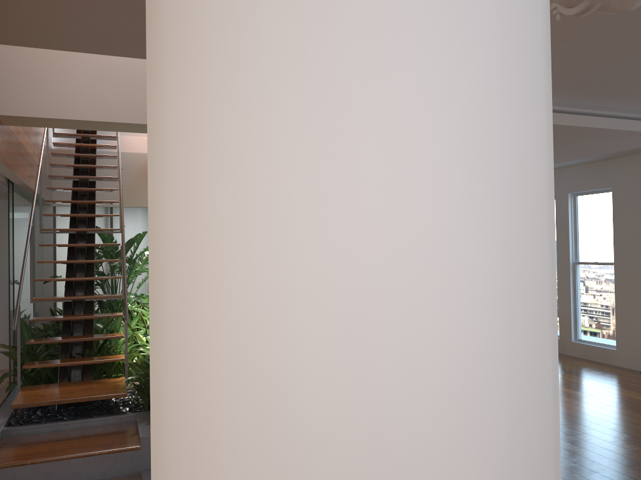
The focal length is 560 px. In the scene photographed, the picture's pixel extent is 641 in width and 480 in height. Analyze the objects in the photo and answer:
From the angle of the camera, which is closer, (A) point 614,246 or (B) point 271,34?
(B) point 271,34

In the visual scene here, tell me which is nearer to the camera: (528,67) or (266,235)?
(266,235)

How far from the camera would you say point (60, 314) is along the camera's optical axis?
21.0 ft

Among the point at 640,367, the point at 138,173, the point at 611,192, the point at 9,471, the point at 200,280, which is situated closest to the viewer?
the point at 200,280

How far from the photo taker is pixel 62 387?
4348 mm

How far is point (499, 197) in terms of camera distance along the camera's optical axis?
1.11 feet

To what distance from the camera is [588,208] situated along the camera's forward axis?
7.78 meters

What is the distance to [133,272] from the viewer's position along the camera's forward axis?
705cm

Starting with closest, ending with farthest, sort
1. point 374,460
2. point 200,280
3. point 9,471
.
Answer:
1. point 374,460
2. point 200,280
3. point 9,471

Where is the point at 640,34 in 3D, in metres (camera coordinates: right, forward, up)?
(1.71, 2.96, 1.10)

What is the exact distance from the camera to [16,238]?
551 cm

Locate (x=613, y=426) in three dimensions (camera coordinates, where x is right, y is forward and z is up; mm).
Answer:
(2544, 4825, -1624)

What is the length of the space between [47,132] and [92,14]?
452 cm

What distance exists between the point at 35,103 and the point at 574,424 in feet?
16.8

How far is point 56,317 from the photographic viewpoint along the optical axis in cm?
495

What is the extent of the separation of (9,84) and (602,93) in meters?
4.31

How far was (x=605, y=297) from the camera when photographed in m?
7.48

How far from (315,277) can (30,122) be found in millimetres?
4532

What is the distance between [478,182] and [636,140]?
18.2ft

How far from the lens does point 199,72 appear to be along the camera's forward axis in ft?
1.15

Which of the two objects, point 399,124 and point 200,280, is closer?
point 399,124

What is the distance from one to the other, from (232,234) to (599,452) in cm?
474

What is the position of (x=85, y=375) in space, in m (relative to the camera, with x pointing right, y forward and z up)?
(-1.97, 4.65, -1.13)
